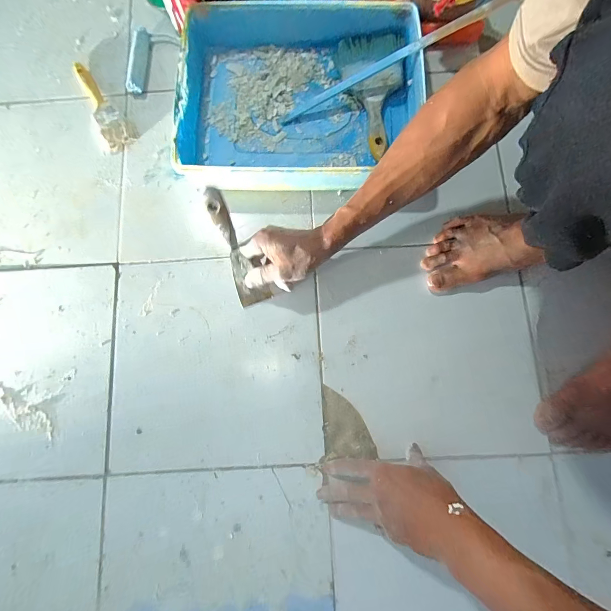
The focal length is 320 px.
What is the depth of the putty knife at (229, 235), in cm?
42.3
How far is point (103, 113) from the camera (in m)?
0.51
